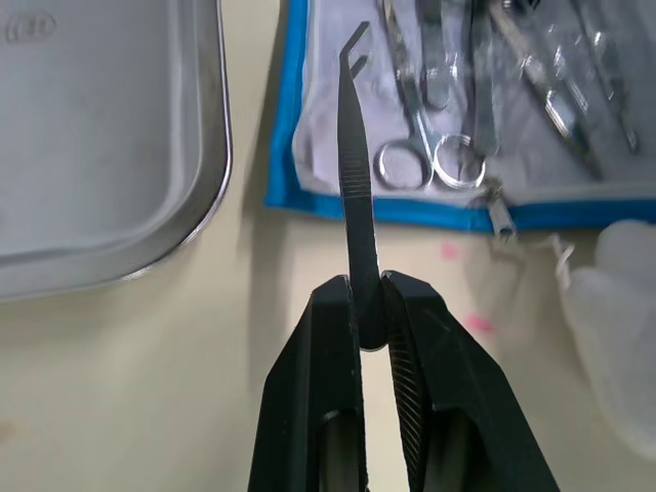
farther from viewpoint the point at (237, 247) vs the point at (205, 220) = The point at (237, 247)
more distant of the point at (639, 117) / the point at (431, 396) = The point at (639, 117)
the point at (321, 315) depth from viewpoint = 3.0 inches
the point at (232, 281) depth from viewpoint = 6.4 inches
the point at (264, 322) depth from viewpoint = 6.2 inches
